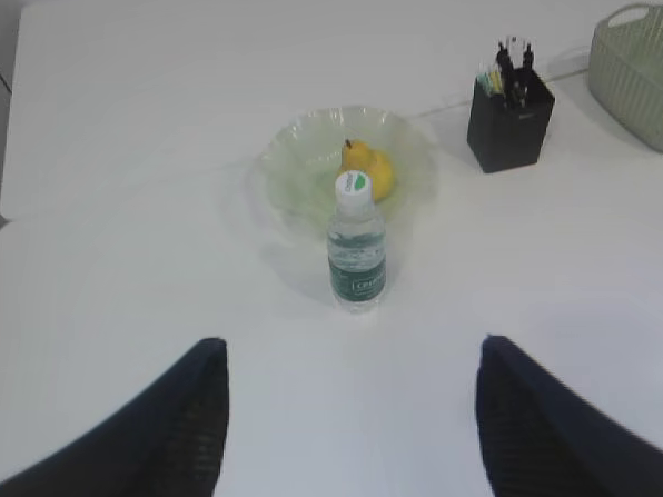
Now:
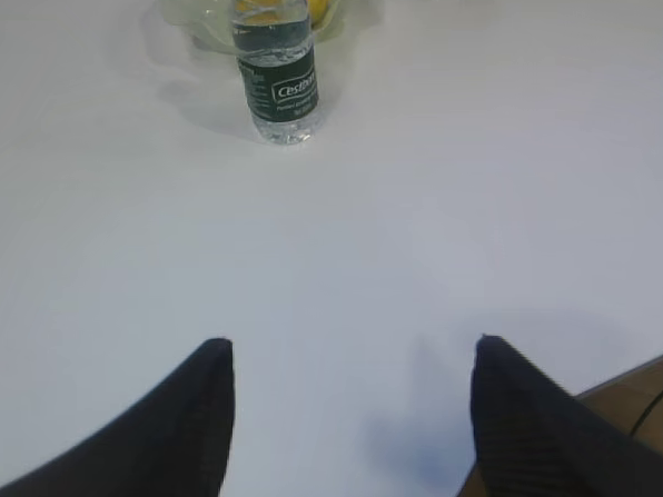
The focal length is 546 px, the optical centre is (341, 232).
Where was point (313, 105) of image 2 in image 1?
[381, 287]
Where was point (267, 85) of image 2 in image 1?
[349, 280]
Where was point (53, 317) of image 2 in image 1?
hidden
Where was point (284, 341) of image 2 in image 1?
[355, 496]
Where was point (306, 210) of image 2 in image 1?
[373, 377]
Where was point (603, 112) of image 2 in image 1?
[616, 305]
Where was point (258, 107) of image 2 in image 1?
[340, 290]
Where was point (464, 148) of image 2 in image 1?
[500, 330]
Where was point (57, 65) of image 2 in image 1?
[180, 221]
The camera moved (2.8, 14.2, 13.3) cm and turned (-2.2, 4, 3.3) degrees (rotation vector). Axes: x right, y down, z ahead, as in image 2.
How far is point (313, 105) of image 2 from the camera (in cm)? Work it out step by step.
Same point in image 1: (381, 287)
Lens distortion: small
Corrected for the turn = (381, 287) rotated by (2.2, -4, -3.3) degrees = (345, 264)
Shift in y = 264 - 105 = 159 px
Pixels from centre = 264 - 232 = 32 px
Depth = (focal length * move down - pixels from centre * move ahead) / shift = (546 * 14.2 - 32 * 13.3) / 159 = (7753.2 - 425.6) / 159 = 7327.6 / 159 = 46.1 cm
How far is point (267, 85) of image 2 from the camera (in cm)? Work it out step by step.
Same point in image 1: (349, 280)
Lens distortion: small
Corrected for the turn = (349, 280) rotated by (2.2, -4, -3.3) degrees = (313, 260)
Shift in y = 260 - 85 = 175 px
Pixels from centre = 260 - 232 = 28 px
Depth = (focal length * move down - pixels from centre * move ahead) / shift = (546 * 14.2 - 28 * 13.3) / 175 = (7753.2 - 372.4) / 175 = 7380.8 / 175 = 42.2 cm
